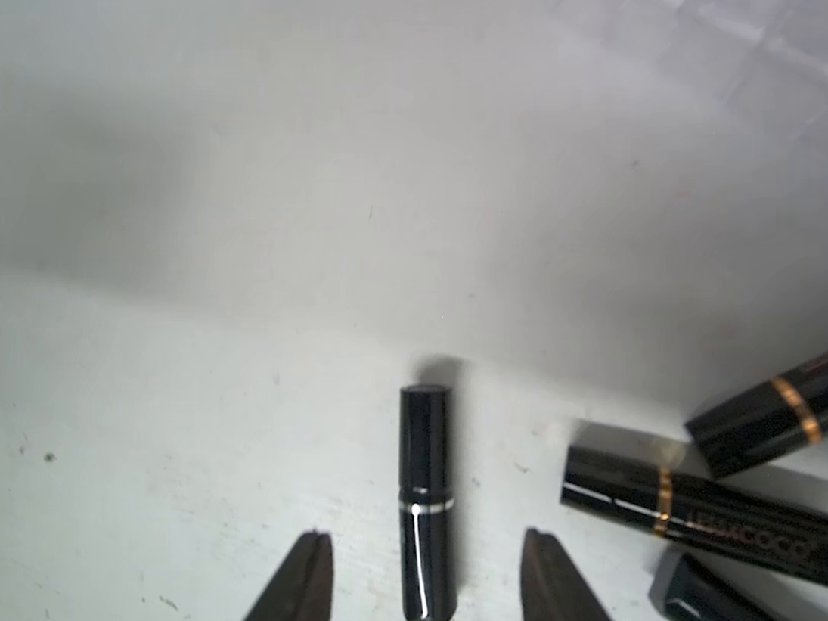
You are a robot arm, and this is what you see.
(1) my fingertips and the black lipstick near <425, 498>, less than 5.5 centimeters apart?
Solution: No
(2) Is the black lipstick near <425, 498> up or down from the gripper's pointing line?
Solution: Down
